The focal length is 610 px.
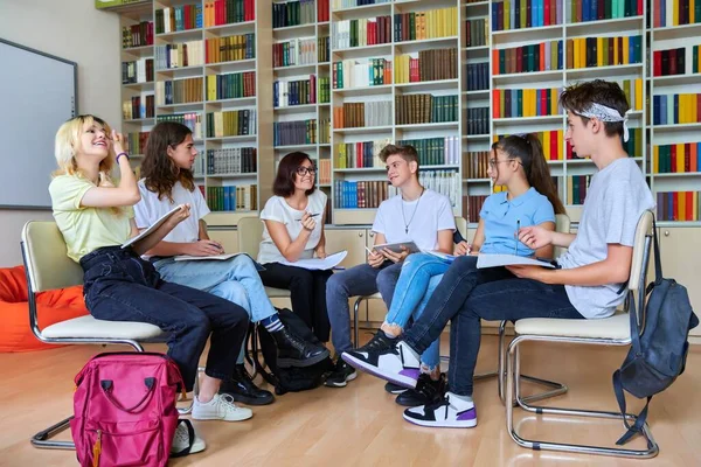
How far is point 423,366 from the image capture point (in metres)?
2.57

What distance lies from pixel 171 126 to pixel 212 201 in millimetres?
2428

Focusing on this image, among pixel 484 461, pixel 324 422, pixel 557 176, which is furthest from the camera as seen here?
pixel 557 176

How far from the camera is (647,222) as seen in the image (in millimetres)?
1768

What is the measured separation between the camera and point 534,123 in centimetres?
445

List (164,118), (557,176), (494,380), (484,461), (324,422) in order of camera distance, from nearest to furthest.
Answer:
(484,461)
(324,422)
(494,380)
(557,176)
(164,118)

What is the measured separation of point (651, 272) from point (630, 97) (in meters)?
1.17

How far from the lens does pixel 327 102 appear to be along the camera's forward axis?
4836 millimetres

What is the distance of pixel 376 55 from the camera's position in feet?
15.8

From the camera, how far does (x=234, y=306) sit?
2.18 metres

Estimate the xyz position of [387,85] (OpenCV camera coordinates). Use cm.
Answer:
(27, -109, 455)

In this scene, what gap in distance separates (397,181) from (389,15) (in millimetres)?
2117

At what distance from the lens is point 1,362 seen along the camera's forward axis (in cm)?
330

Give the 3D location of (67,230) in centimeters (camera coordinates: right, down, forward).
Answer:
(-97, -1, 210)

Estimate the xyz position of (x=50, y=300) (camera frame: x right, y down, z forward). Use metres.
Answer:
(-1.81, 0.40, 3.70)

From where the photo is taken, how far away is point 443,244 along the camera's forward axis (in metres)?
2.93

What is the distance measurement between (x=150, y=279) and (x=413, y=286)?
98 cm

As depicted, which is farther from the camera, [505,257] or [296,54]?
[296,54]

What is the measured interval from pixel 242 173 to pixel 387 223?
2.21 metres

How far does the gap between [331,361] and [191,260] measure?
0.84 metres

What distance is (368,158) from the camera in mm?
4695

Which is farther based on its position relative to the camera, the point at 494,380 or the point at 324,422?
the point at 494,380

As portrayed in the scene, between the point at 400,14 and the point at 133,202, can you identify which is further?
the point at 400,14
